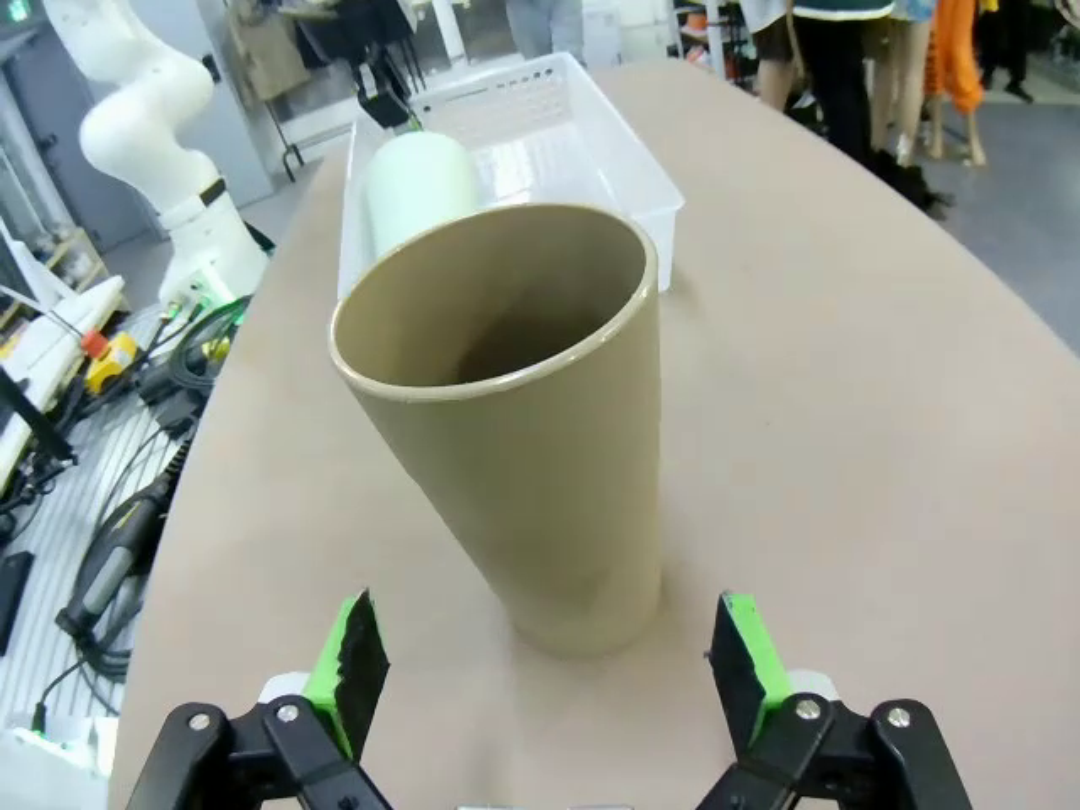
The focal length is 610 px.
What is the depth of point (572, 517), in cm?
15.8
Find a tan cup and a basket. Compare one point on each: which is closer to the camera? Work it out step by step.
Tan cup: at (496, 345), depth ≈ 20.5 cm
Basket: at (545, 135), depth ≈ 55.0 cm
Depths: 20.5 < 55.0
Closer: tan cup
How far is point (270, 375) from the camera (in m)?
0.44
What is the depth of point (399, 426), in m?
0.14
